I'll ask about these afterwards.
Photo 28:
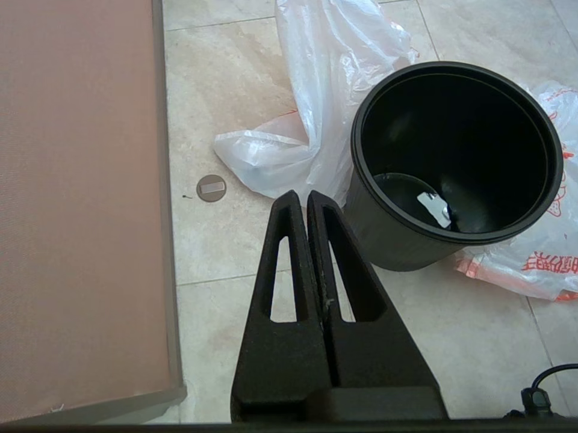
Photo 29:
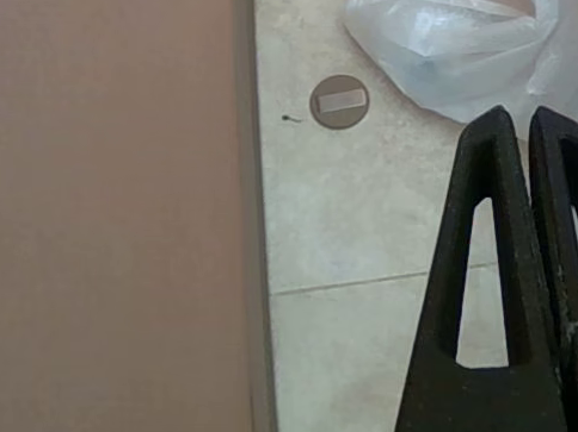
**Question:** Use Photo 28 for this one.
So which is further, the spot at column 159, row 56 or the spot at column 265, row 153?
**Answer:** The spot at column 159, row 56.

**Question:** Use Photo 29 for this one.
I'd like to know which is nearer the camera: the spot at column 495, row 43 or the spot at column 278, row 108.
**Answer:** The spot at column 495, row 43 is nearer.

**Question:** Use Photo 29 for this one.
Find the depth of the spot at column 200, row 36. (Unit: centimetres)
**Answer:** 62.3 centimeters, roughly.

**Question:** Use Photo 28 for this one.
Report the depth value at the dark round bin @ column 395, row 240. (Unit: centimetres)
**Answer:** It's about 51.2 centimeters away.

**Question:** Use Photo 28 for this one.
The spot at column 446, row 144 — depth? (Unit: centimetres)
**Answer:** The spot at column 446, row 144 sits about 67.2 centimeters away.

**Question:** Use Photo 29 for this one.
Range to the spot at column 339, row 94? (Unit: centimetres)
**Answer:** Looks like 77.7 centimeters.

